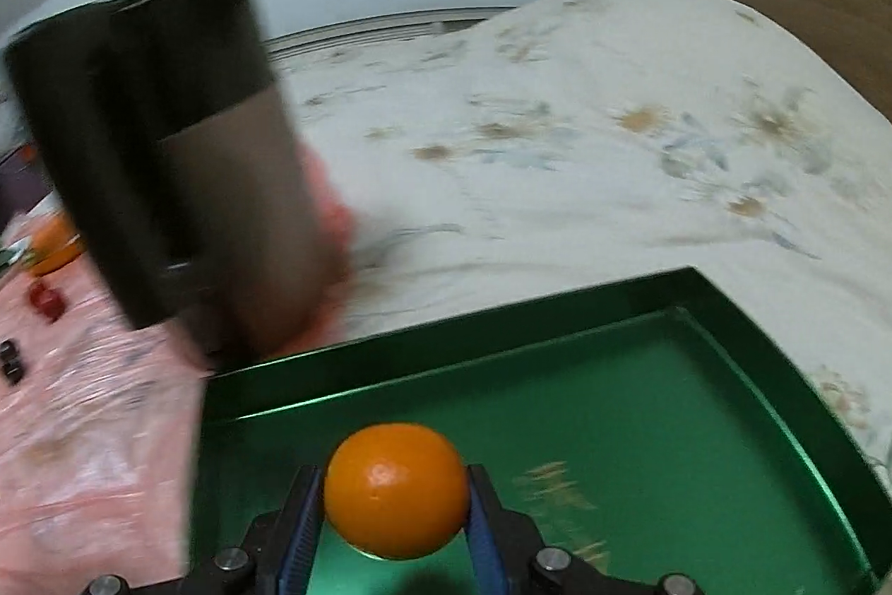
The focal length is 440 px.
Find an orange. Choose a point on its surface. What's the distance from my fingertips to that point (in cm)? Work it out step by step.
Where the fingertips would meet: at (394, 483), depth ≈ 12.9 cm
Orange: at (397, 490), depth ≈ 9.6 cm
Ahead = object depth - fingertip depth = 9.6 - 12.9 = -3.3 cm
Right of the fingertips ≈ 0.0 cm
Down from the fingertips ≈ -0.8 cm
Total distance = sqrt(ahead^2 + right^2 + down^2) = sqrt((-3.3)^2 + 0.0^2 + (-0.8)^2) = 3.4 cm
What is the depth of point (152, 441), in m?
0.22
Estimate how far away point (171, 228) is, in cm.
19.0
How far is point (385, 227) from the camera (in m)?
0.33
